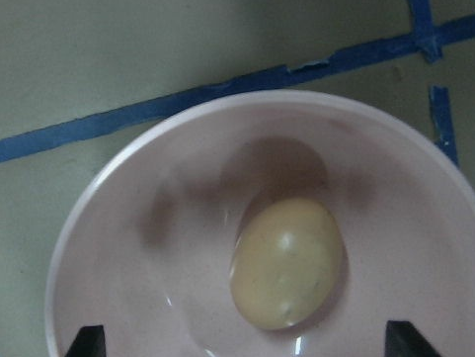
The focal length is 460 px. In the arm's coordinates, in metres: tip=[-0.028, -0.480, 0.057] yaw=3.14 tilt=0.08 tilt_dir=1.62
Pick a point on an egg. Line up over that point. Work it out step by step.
Egg: pixel (289, 248)
Going straight down, the gripper lands at: (236, 300)
Error right in the image ≈ 0.021 m
Error up in the image ≈ 0.023 m
Image right, in the arm's axes = (cos(yaw), sin(yaw)) = (cos(3.14), sin(3.14)) = (-1.000, 0.002)
Image up, in the arm's axes = (-sin(yaw), cos(yaw)) = (-0.002, -1.000)
Move = error right * image right + error up * image up = 0.021 * (-1.000, 0.002) + 0.023 * (-0.002, -1.000) = (-0.021, -0.023) m
Goal = tip + move = (-0.028, -0.480) + (-0.021, -0.023) = (-0.049, -0.503) m
Distance to move = sqrt((-0.021)^2 + (-0.023)^2) = 0.031 m
Lined up before the move (within 0.02 m)? 0.031 >= 0.02, so no
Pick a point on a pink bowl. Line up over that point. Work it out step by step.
Pink bowl: pixel (140, 266)
Going straight down, the gripper lands at: (236, 300)
Error right in the image ≈ -0.040 m
Error up in the image ≈ 0.010 m
Image right, in the arm's axes = (cos(yaw), sin(yaw)) = (cos(3.14), sin(3.14)) = (-1.000, 0.002)
Image up, in the arm's axes = (-sin(yaw), cos(yaw)) = (-0.002, -1.000)
Move = error right * image right + error up * image up = -0.040 * (-1.000, 0.002) + 0.010 * (-0.002, -1.000) = (0.040, -0.010) m
Goal = tip + move = (-0.028, -0.480) + (0.040, -0.010) = (0.012, -0.490) m
Distance to move = sqrt(0.040^2 + (-0.010)^2) = 0.041 m
Lined up before the move (within 0.02 m)? 0.041 >= 0.02, so no
